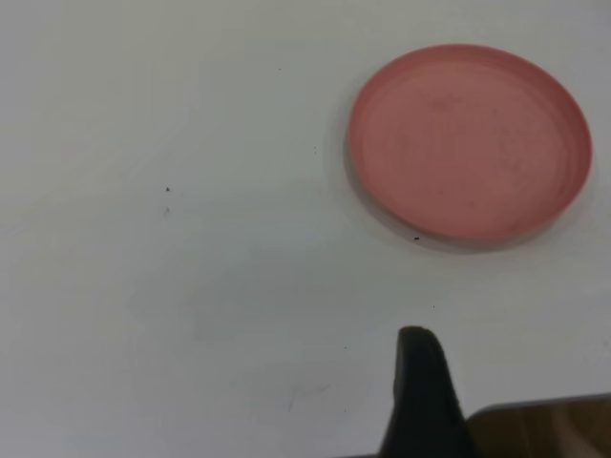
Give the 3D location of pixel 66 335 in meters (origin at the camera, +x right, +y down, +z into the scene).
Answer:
(-0.181, 0.073, 0.435)

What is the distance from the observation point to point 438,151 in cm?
49.9

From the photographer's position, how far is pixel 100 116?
526 mm

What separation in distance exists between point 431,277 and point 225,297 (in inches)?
6.24

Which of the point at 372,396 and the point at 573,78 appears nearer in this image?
the point at 372,396

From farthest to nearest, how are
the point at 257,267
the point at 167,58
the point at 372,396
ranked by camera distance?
the point at 167,58 → the point at 257,267 → the point at 372,396

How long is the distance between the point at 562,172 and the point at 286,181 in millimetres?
228

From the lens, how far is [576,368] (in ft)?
1.36

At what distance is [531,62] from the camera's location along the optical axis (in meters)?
0.54

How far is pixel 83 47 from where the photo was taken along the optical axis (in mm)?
565

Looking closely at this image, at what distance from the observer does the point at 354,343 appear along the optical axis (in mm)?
427

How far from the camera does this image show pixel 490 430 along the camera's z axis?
1.298 ft

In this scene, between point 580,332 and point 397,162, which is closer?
point 580,332

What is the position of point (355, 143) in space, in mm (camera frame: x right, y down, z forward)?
(37, -79, 501)

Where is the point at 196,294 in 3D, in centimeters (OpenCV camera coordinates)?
(-8.9, 4.5, 44.7)

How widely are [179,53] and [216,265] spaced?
22.7 cm

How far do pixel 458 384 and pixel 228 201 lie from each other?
229 mm

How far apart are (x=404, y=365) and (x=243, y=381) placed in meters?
0.33

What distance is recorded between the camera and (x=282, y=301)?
443 mm

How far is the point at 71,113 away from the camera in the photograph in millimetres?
529

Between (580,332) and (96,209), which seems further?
(96,209)

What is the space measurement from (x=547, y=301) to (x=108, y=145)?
382 mm

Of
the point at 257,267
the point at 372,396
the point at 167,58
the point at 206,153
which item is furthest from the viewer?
the point at 167,58
